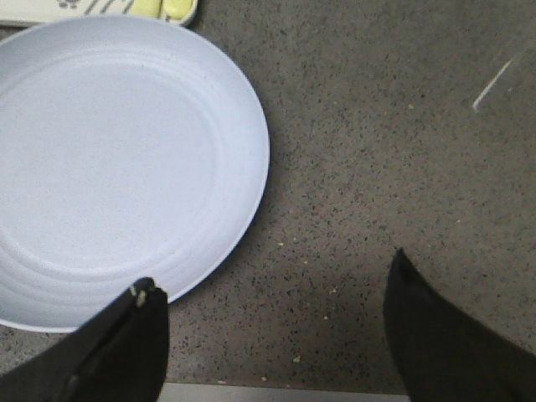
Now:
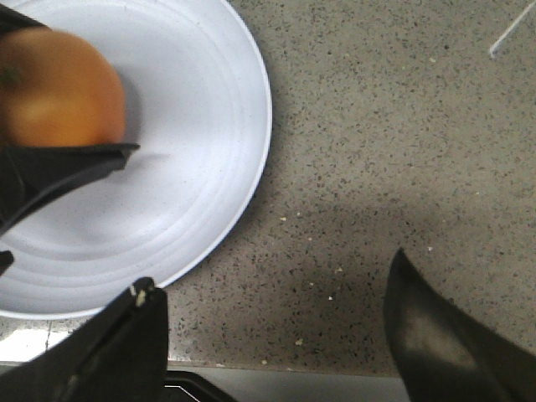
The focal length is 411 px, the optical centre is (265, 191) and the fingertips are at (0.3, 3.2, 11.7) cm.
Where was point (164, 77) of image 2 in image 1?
[174, 122]
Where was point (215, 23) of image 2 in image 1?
[220, 77]
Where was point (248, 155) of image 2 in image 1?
[247, 187]
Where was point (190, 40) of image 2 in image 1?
[198, 91]
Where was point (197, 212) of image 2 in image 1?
[201, 237]
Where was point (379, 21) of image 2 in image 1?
[363, 75]
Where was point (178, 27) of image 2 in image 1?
[188, 80]
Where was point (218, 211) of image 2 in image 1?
[220, 236]
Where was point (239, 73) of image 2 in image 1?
[241, 117]
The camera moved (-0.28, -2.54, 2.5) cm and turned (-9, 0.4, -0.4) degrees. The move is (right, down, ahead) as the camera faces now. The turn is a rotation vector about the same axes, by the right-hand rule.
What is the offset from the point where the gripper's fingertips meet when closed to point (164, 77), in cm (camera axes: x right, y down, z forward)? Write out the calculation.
Same point in image 1: (174, 122)
Lens distortion: small
Corrected for the turn = (174, 122) rotated by (9, -0.4, 0.4) degrees = (168, 52)
Disparity in y = 52 − 77 = -25 px
Pixels from centre = 52 − 191 = -139 px
Depth = (focal length × move down − pixels from centre × move ahead) / disparity = (411 × (-2.54) − (-139) × 2.5) / (-25) = (-1043.94 − (-347.5)) / (-25) = -696.44 / (-25) = 27.9 cm
Right of the camera = (x − centre x) × depth / focal length = (164 − 265) × 27.9 / 411 = -6.9 cm
Down from the camera = (y − centre y) × depth / focal length = (77 − 191) × 27.9 / 411 = -7.7 cm
From the fingertips = (right, down, depth) − fingertips = (-6.9, -7.7, 27.9) − (0.3, 3.2, 11.7) = (-7.2, -10.9, 16.2) cm
If I closed now, would that point be between the fingertips? no
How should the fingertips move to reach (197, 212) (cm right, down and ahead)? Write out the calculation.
Same point in image 1: (201, 237)
Lens distortion: small
Corrected for the turn = (201, 237) rotated by (9, -0.4, 0.4) degrees = (198, 172)
Disparity in y = 172 − 212 = -40 px
Pixels from centre = 172 − 191 = -19 px
Depth = (focal length × move down − pixels from centre × move ahead) / disparity = (411 × (-2.54) − (-19) × 2.5) / (-40) = (-1043.94 − (-47.5)) / (-40) = -996.44 / (-40) = 24.9 cm
Right of the camera = (x − centre x) × depth / focal length = (197 − 265) × 24.9 / 411 = -4.1 cm
Down from the camera = (y − centre y) × depth / focal length = (212 − 191) × 24.9 / 411 = 1.3 cm
From the fingertips = (right, down, depth) − fingertips = (-4.1, 1.3, 24.9) − (0.3, 3.2, 11.7) = (-4.4, -1.9, 13.2) cm
If I closed now, would that point be between the fingertips? no
